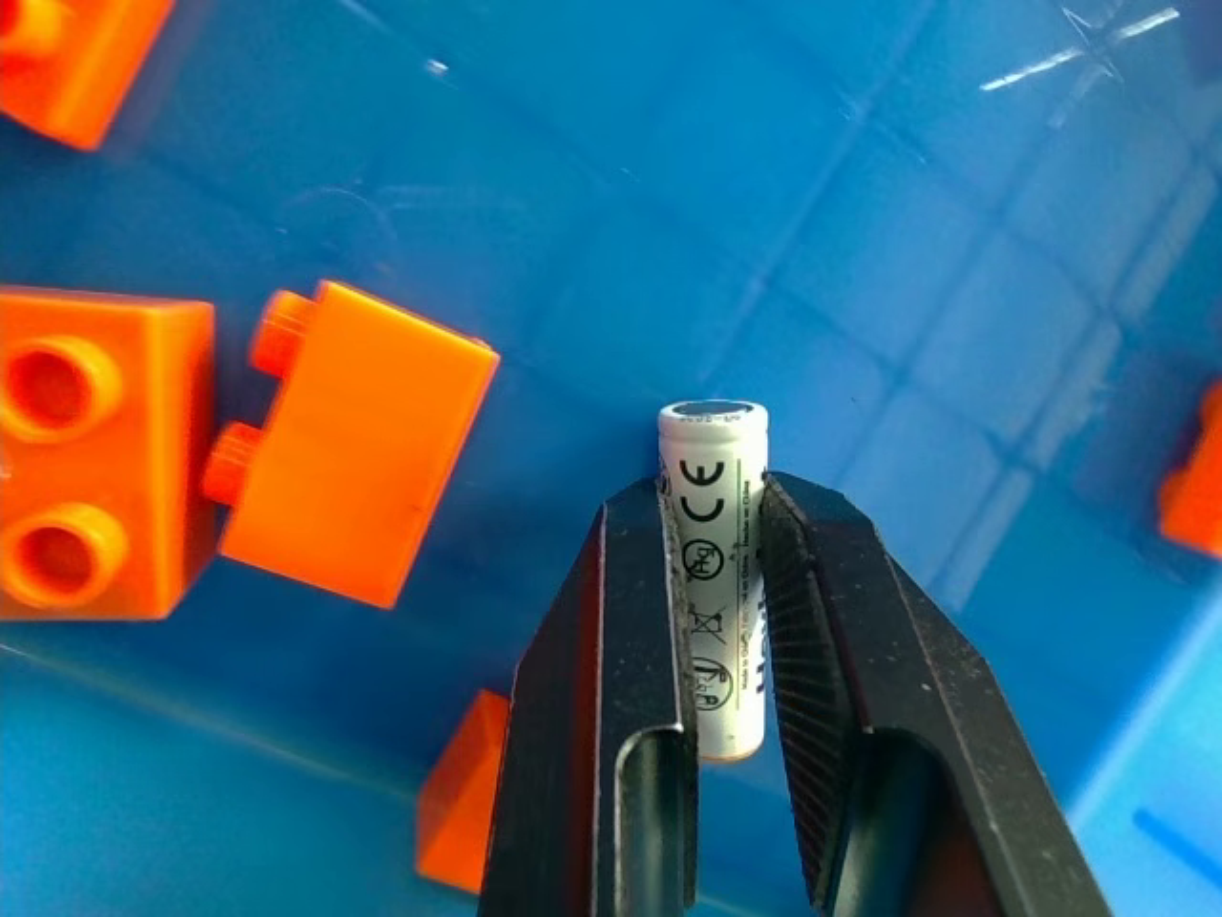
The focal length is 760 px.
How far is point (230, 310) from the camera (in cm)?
9.3
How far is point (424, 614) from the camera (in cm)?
10.6
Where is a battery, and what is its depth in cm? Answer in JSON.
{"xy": [711, 440], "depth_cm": 9.3}
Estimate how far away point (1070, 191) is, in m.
0.115
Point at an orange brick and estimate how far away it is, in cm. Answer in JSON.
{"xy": [107, 516], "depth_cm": 7.9}
